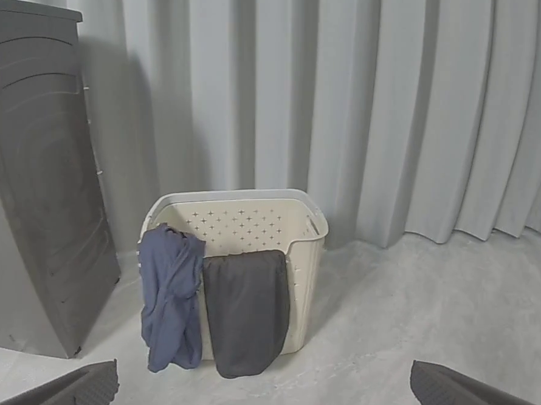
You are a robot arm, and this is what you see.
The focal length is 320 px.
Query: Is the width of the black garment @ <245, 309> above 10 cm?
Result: Yes.
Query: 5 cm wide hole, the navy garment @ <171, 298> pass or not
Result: No.
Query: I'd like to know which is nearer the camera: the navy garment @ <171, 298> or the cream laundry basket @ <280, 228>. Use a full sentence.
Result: In this photo, of the navy garment @ <171, 298> and the cream laundry basket @ <280, 228>, the one closer to the camera is the navy garment.
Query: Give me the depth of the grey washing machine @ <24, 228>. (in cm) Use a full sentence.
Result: From the viewpoint of this photo, the grey washing machine @ <24, 228> is 55.1 cm away.
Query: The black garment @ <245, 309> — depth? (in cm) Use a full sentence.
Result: Measured from the camera, the black garment @ <245, 309> is 59.1 cm away.
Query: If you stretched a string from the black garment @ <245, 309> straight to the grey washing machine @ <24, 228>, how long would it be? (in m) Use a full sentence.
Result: The black garment @ <245, 309> and the grey washing machine @ <24, 228> sit about 0.476 m from each other.
